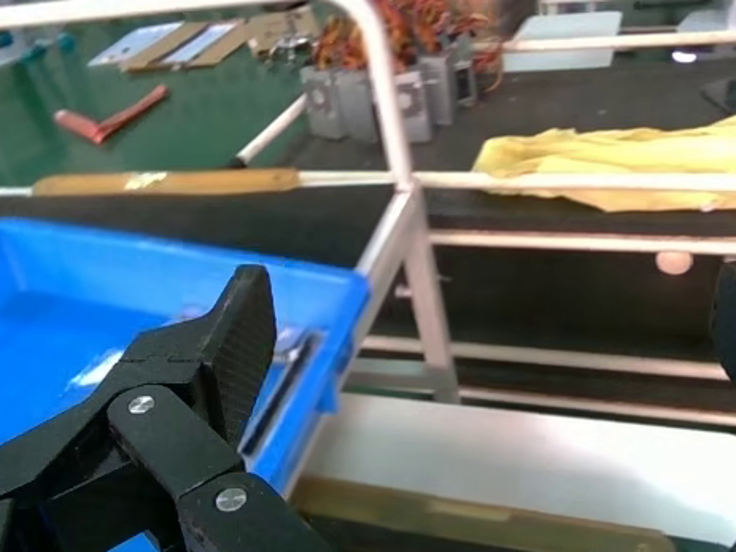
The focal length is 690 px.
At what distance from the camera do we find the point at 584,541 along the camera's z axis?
1.995 ft

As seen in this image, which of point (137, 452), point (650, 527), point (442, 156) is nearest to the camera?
point (137, 452)

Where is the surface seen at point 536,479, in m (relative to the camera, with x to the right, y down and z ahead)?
(0.169, 0.203, 0.682)

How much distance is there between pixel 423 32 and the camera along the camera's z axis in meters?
1.46

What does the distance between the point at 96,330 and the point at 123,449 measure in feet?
1.82

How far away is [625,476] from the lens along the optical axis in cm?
67.4

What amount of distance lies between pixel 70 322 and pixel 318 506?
28.2 centimetres

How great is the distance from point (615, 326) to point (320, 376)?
3.498 feet

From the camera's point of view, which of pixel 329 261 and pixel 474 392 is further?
pixel 474 392

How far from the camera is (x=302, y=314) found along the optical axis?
594 mm

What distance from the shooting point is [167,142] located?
4.10 m

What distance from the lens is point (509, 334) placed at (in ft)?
4.87

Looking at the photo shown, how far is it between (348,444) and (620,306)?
2.856ft

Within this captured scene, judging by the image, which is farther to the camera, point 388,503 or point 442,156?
point 442,156

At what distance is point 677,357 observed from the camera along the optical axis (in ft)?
4.39

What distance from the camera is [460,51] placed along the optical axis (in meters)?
1.56

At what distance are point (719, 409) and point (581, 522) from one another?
80.8cm

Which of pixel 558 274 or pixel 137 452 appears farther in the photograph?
pixel 558 274

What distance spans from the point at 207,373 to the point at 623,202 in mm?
1046

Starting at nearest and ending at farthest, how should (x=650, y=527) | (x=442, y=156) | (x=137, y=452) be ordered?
(x=137, y=452) → (x=650, y=527) → (x=442, y=156)

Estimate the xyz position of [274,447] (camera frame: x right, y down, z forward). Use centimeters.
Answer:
(-5.7, 10.7, 44.5)

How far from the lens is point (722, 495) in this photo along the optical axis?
0.65 m

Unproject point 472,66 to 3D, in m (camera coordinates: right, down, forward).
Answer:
(0.247, -0.491, 1.581)
